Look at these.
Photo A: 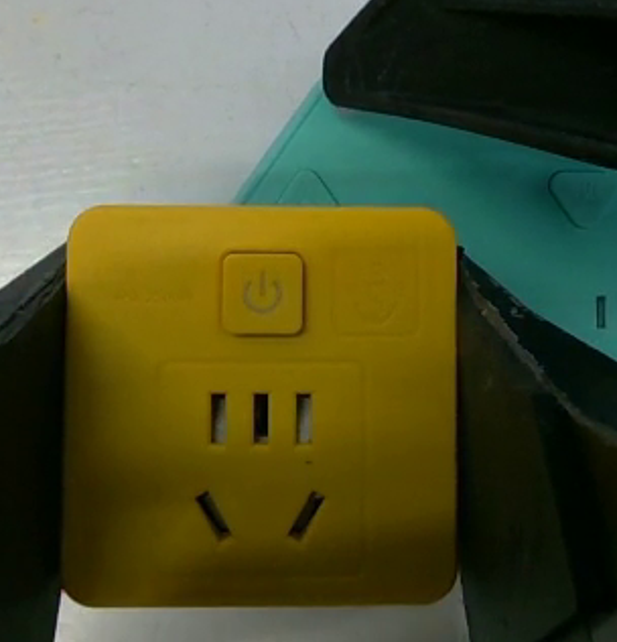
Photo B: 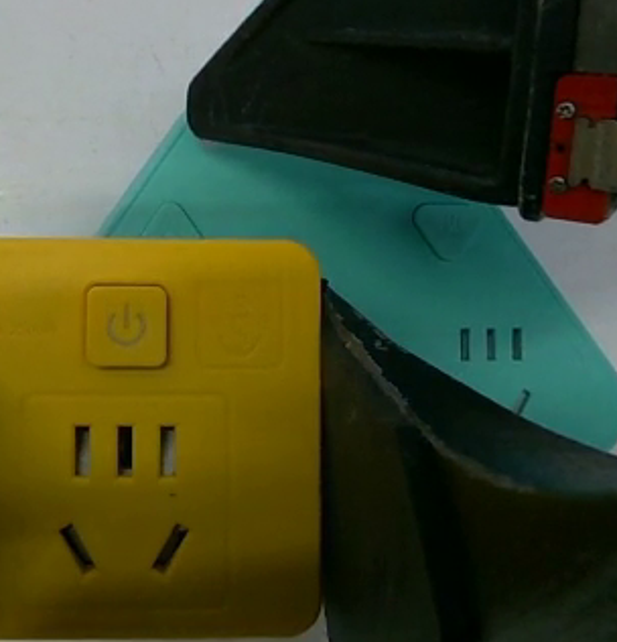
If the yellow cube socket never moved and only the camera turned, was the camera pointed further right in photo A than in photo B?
No
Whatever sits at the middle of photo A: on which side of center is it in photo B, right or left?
Left
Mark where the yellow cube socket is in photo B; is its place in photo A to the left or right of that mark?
Right
